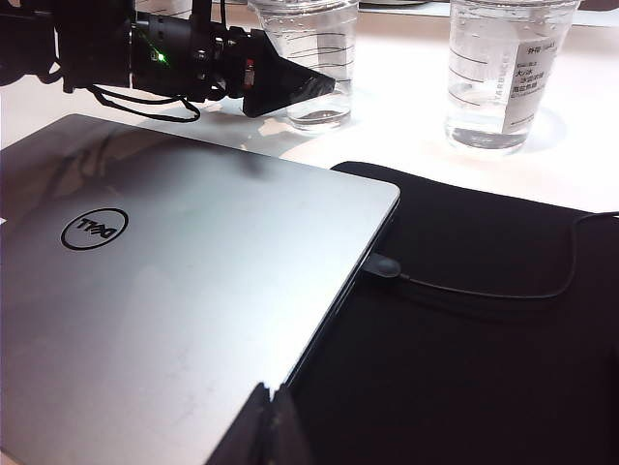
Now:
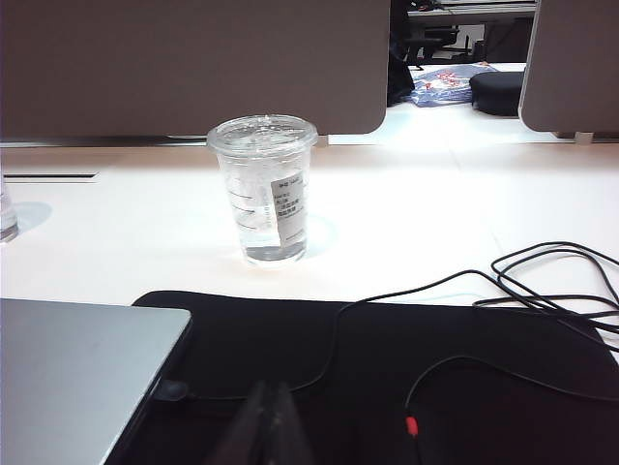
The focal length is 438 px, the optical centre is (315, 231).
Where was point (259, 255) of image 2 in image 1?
[467, 139]
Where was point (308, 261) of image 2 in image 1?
[526, 155]
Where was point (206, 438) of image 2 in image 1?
[420, 325]
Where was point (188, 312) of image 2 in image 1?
[397, 188]
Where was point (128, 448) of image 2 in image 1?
[338, 314]
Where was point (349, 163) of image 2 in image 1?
[577, 46]
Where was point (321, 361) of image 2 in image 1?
[557, 274]
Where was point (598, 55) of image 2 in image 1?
out of view
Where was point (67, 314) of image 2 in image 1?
[270, 167]
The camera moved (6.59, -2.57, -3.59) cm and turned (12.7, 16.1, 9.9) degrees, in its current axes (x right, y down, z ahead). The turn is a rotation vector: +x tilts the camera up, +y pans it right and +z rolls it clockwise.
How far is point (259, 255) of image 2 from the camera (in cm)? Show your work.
Same point in image 1: (467, 139)
Lens distortion: small
Corrected for the turn = (467, 139) rotated by (-12.7, -16.1, -9.9) degrees = (328, 227)
Shift in x = 328 - 259 = 69 px
Pixels from centre = 328 - 315 = 13 px
Depth = (focal length * move right - pixels from centre * move ahead) / shift = (438 * 6.59 - 13 * (-3.59)) / 69 = (2886.42 - (-46.67)) / 69 = 2933.09 / 69 = 42.5 cm
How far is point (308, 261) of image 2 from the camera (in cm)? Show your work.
Same point in image 1: (526, 155)
Lens distortion: small
Corrected for the turn = (526, 155) rotated by (-12.7, -16.1, -9.9) degrees = (381, 234)
Shift in x = 381 - 308 = 73 px
Pixels from centre = 381 - 315 = 66 px
Depth = (focal length * move right - pixels from centre * move ahead) / shift = (438 * 6.59 - 66 * (-3.59)) / 73 = (2886.42 - (-236.94)) / 73 = 3123.36 / 73 = 42.8 cm
